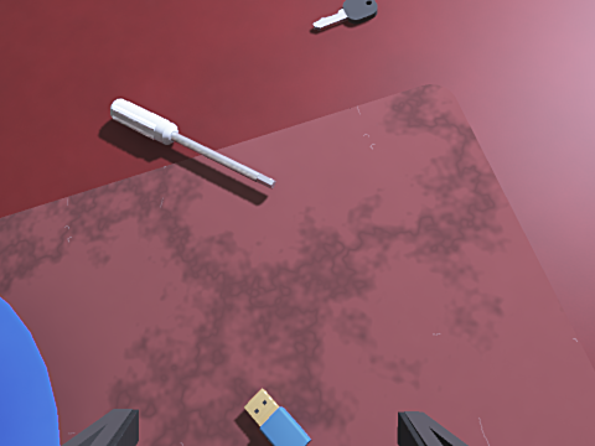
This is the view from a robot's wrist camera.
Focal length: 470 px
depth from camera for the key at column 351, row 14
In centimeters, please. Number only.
30.8
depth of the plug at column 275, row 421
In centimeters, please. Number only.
21.4
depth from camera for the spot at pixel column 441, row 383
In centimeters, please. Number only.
21.8
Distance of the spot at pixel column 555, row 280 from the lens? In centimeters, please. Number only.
22.9
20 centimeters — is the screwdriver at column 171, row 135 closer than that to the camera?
nope
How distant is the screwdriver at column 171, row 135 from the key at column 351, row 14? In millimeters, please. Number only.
141
